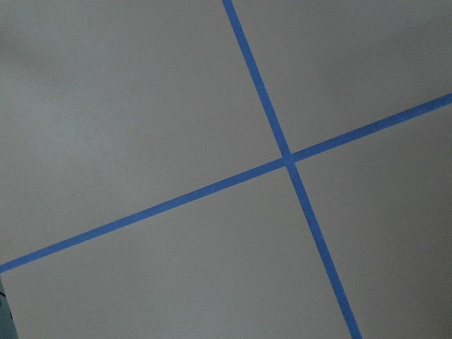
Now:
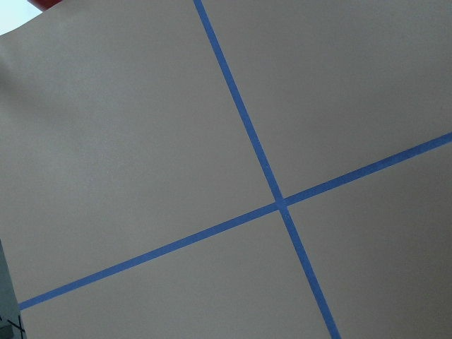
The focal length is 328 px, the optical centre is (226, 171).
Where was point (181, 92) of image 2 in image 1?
[179, 34]
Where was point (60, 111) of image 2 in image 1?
[42, 55]
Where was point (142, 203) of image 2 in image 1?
[135, 158]
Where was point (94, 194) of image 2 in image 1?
[81, 148]
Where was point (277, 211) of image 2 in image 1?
[284, 167]
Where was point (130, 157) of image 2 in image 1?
[121, 106]
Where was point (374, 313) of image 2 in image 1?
[385, 276]
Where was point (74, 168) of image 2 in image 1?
[59, 119]
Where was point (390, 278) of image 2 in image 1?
[404, 239]
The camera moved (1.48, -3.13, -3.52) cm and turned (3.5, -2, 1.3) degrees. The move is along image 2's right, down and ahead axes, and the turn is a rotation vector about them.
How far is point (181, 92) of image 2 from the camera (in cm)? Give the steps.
Same point in image 1: (179, 34)
Lens distortion: small
Without the rotation = (179, 34) rotated by (-3.5, 2, -1.3) degrees = (189, 58)
Parallax in y = 58 - 92 = -34 px
Pixels from centre = 58 - 171 = -113 px
Depth = (focal length * move down - pixels from centre * move ahead) / parallax = (328 * (-3.13) - (-113) * (-3.52)) / (-34) = (-1026.64 - 397.76) / (-34) = -1424.4 / (-34) = 41.9 cm
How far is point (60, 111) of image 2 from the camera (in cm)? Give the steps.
Same point in image 1: (42, 55)
Lens distortion: small
Without the rotation = (42, 55) rotated by (-3.5, 2, -1.3) degrees = (58, 83)
Parallax in y = 83 - 111 = -28 px
Pixels from centre = 83 - 171 = -88 px
Depth = (focal length * move down - pixels from centre * move ahead) / parallax = (328 * (-3.13) - (-88) * (-3.52)) / (-28) = (-1026.64 - 309.76) / (-28) = -1336.4 / (-28) = 47.7 cm
